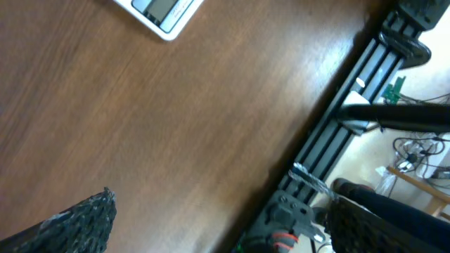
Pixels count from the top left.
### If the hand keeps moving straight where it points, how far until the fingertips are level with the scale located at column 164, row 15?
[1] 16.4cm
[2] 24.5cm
[2] 24.5cm

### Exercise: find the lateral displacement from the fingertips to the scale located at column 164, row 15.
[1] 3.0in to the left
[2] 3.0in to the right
[1] 3.0in to the left

